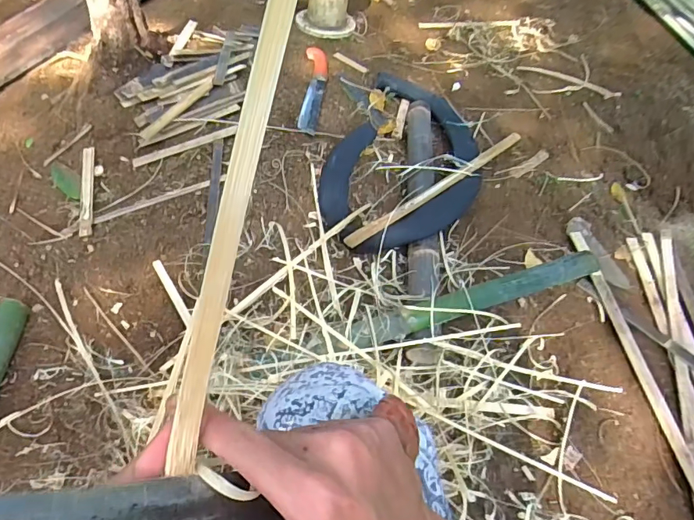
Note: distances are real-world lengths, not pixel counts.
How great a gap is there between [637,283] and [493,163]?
0.428 meters

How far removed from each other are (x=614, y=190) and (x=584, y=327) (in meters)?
0.451

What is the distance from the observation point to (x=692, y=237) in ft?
3.864

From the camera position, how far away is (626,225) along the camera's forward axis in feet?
3.818

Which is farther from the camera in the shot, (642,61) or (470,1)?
(470,1)

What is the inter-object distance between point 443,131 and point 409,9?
2.491 feet

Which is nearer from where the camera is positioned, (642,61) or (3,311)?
(3,311)

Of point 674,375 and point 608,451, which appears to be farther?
point 674,375

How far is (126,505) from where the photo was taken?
7.33 inches

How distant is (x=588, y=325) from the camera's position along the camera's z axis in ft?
3.229

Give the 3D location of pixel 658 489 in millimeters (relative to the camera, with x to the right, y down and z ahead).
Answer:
(493, 365, 800)

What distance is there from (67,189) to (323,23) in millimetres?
1002

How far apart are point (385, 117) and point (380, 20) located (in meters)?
0.593

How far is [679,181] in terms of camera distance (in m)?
1.299

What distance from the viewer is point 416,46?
1.633 meters

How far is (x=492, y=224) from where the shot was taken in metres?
1.126

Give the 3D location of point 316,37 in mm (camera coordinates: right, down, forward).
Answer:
(-104, -730, 1566)

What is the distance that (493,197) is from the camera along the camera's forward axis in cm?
118.8

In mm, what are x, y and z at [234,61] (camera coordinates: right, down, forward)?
(-299, -525, 1247)

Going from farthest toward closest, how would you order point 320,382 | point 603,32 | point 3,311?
point 603,32 → point 3,311 → point 320,382

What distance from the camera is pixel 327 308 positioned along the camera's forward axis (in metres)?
0.911

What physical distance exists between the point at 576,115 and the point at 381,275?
869mm

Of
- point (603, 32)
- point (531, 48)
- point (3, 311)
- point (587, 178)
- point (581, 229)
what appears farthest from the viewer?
point (603, 32)
